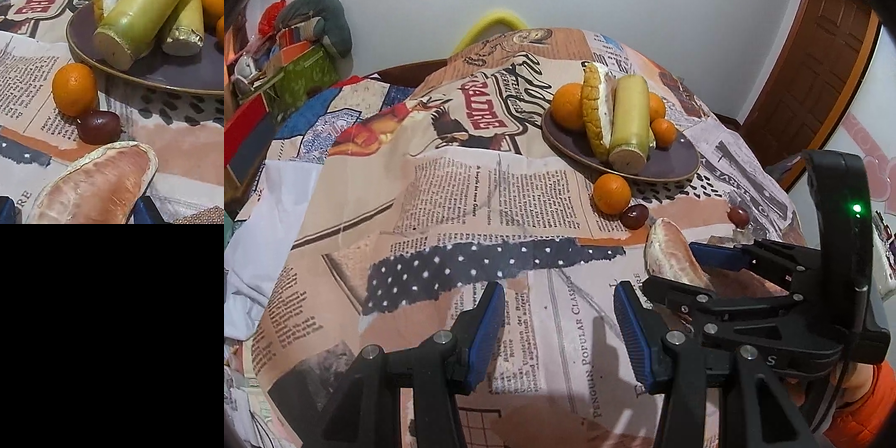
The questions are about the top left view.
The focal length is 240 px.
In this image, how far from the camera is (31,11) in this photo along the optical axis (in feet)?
0.808

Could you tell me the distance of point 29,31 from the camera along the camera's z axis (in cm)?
22.0

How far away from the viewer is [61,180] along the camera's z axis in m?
0.110

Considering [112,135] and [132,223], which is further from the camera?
[112,135]

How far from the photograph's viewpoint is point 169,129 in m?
0.152

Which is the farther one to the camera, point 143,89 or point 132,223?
point 143,89

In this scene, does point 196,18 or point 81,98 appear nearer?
point 81,98

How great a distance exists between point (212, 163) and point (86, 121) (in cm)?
7.8

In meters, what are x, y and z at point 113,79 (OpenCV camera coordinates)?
(0.001, -0.024, 0.181)

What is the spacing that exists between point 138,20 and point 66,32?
7.9cm

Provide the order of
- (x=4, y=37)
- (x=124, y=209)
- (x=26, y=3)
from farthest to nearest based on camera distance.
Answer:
(x=26, y=3) > (x=4, y=37) > (x=124, y=209)

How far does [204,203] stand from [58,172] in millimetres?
83

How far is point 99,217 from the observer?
0.101 m

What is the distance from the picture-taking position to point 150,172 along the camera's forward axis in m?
0.126

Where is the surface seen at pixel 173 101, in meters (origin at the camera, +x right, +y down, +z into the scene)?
(0.042, -0.008, 0.166)

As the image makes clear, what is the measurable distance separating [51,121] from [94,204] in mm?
72

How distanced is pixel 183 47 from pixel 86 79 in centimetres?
7.9

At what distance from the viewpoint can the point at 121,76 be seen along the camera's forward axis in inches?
5.94

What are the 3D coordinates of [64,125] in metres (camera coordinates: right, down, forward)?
(-0.031, 0.009, 0.156)

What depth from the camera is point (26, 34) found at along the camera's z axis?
0.218 metres

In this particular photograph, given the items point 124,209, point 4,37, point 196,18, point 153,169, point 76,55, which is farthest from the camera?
point 4,37

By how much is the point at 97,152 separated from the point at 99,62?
0.069m

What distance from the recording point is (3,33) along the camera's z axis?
22.0 cm
